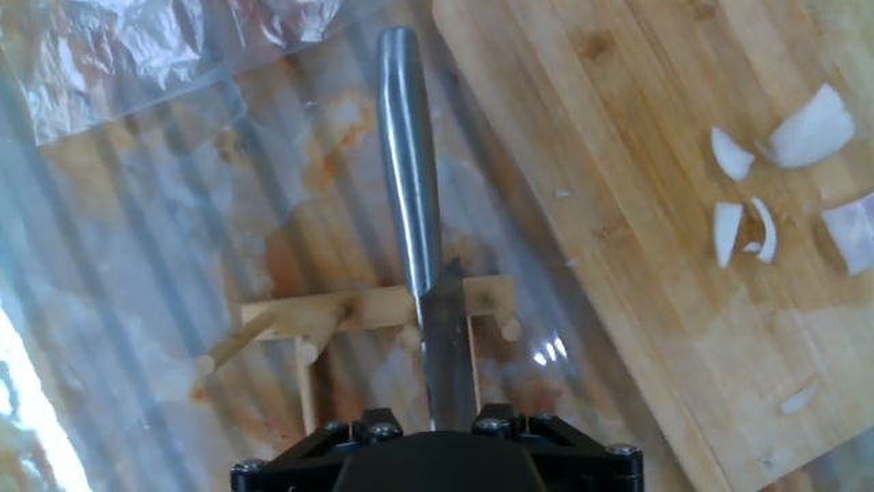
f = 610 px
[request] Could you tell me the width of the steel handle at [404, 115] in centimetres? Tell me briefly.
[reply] 2.2 cm
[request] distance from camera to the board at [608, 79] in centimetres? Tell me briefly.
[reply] The camera is 34.4 cm from the board at [608, 79].
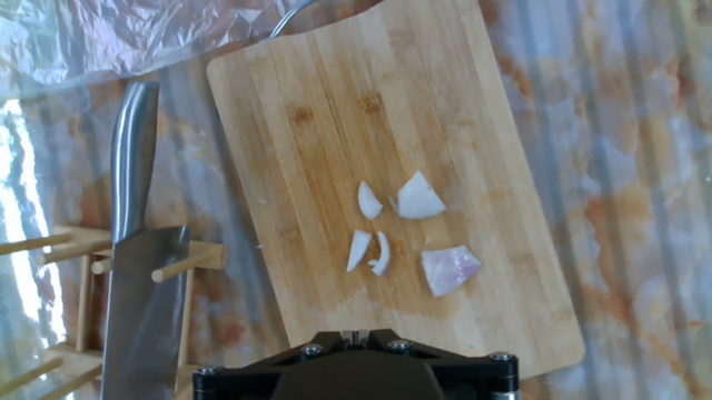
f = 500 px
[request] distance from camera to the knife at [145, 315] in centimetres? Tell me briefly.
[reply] The camera is 40.4 cm from the knife at [145, 315].
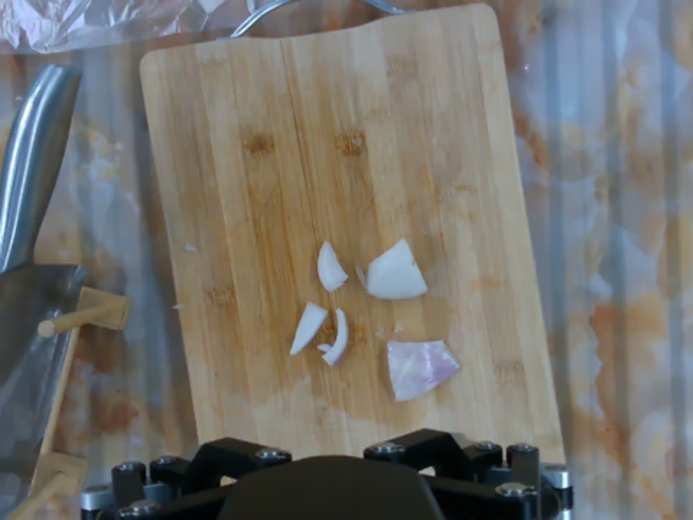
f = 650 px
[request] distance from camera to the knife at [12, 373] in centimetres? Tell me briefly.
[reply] The camera is 38.3 cm from the knife at [12, 373].
